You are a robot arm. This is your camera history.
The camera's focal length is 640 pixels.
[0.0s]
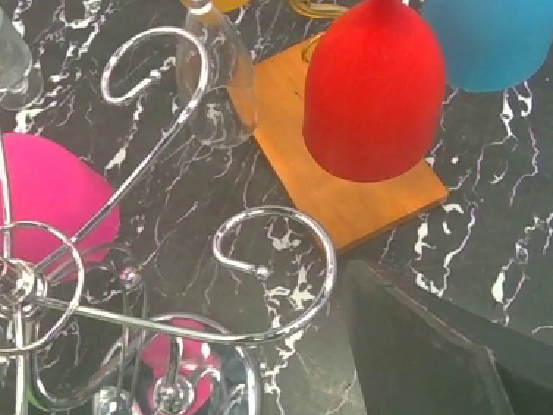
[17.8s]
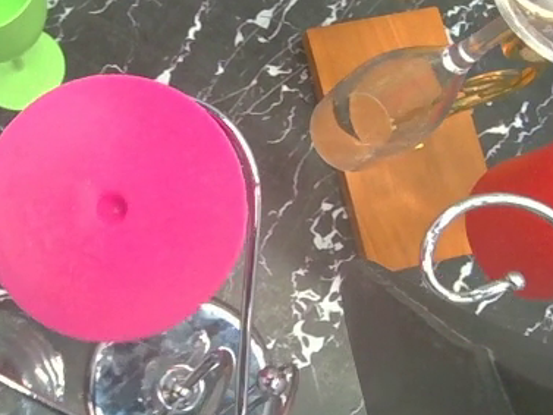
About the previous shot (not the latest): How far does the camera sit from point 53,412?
Approx. 536 mm

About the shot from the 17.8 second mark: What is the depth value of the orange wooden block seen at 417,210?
Approx. 539 mm

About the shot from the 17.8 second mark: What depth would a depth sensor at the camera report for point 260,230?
Approx. 528 mm

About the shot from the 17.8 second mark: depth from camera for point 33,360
Approx. 462 mm

